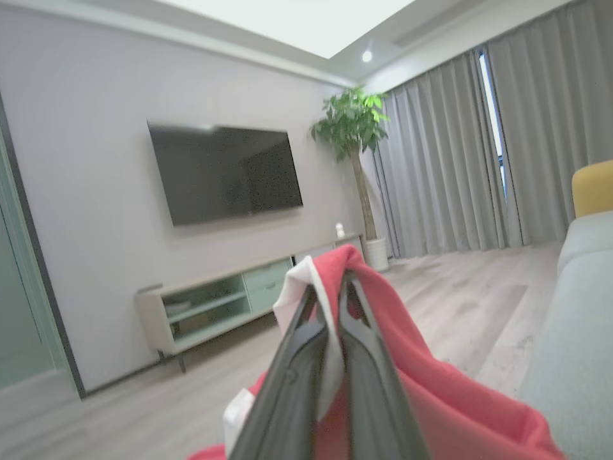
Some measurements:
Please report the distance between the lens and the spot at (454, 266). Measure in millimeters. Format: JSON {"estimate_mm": 2776}
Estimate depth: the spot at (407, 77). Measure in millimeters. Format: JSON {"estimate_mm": 3510}
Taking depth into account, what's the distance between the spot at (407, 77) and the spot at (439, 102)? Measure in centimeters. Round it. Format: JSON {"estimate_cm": 47}
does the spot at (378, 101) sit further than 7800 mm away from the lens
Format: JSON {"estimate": false}
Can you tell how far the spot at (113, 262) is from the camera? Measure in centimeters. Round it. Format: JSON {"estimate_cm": 200}
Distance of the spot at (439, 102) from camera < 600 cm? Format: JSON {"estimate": true}
